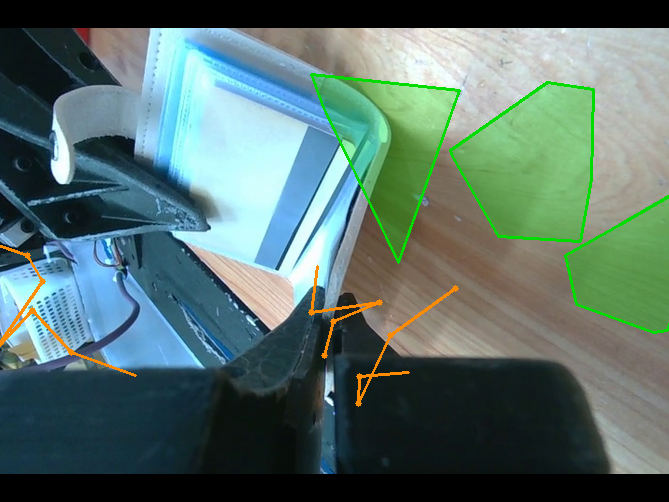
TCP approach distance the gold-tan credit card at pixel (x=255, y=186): 43 millimetres
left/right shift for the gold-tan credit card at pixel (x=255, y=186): 33 millimetres left
